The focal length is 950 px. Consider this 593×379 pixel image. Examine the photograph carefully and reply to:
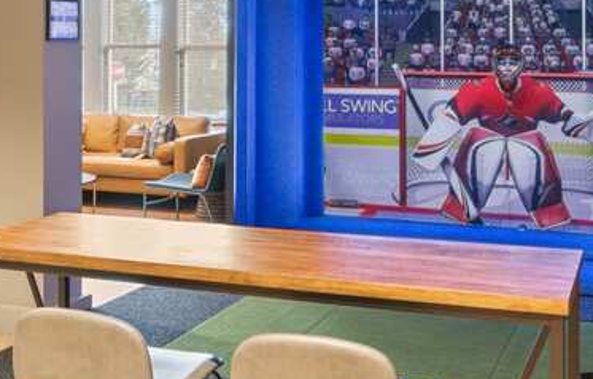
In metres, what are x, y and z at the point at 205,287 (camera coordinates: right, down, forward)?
(-0.25, 0.27, 2.67)

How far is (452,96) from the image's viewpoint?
7.69 meters

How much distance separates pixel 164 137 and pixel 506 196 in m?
4.08

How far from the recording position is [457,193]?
7.75 meters

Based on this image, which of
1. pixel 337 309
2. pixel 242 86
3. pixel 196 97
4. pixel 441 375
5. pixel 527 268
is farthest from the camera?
pixel 196 97

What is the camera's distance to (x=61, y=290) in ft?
11.1

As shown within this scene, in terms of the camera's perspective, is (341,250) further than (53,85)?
No

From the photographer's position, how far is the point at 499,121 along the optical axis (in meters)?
7.56

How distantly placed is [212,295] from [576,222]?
308cm

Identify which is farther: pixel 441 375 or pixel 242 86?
pixel 242 86

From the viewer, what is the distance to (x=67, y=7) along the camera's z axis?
17.1 ft

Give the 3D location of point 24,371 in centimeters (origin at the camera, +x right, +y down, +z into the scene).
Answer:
(-76, 51, 264)

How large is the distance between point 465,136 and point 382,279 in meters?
5.37

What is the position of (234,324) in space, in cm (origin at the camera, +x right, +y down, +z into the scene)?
(-36, 77, 546)

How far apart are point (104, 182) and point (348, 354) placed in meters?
8.16

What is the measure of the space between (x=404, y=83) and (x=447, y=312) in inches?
221

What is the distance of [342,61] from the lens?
7.98 metres

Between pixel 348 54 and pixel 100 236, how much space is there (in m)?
5.17

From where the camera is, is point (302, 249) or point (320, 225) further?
point (320, 225)

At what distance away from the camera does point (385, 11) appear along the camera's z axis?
25.6ft

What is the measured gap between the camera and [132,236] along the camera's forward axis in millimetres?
3052

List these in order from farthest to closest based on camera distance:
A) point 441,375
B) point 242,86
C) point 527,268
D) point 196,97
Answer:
point 196,97 → point 242,86 → point 441,375 → point 527,268

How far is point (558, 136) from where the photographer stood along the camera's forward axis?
740cm
